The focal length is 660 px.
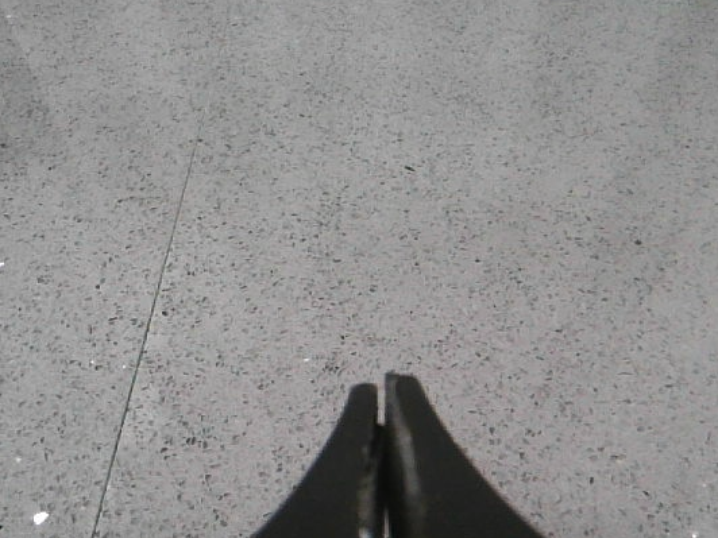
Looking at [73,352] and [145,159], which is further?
[145,159]

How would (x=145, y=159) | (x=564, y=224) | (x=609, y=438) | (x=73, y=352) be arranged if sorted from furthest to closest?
1. (x=145, y=159)
2. (x=564, y=224)
3. (x=73, y=352)
4. (x=609, y=438)

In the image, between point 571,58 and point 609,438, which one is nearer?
point 609,438

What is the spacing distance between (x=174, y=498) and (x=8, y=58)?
33.4 cm

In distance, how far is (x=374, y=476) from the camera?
85 mm

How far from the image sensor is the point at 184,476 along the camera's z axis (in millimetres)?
264

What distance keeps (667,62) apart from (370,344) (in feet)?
0.980

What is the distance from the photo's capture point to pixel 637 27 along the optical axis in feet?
1.533

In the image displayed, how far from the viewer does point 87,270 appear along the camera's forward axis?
0.329m

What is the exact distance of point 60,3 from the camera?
1.601ft

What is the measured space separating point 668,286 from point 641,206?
0.054 metres

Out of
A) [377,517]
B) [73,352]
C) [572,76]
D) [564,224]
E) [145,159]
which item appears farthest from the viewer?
[572,76]

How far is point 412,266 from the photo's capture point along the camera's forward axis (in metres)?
0.330

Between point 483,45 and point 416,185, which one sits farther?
point 483,45

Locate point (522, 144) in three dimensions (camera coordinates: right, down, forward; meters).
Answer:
(0.097, -0.073, 0.388)

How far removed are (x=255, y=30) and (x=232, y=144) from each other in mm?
123

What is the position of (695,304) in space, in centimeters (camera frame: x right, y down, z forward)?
(15.9, 1.7, 31.4)

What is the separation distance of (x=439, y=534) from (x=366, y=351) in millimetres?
229

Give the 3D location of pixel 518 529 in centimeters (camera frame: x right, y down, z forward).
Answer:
(1.7, 2.7, 7.1)

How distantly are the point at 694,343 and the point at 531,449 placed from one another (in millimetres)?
96

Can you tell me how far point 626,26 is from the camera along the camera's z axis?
1.537ft

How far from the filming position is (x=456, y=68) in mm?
436

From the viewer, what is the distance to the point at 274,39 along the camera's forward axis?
459 millimetres
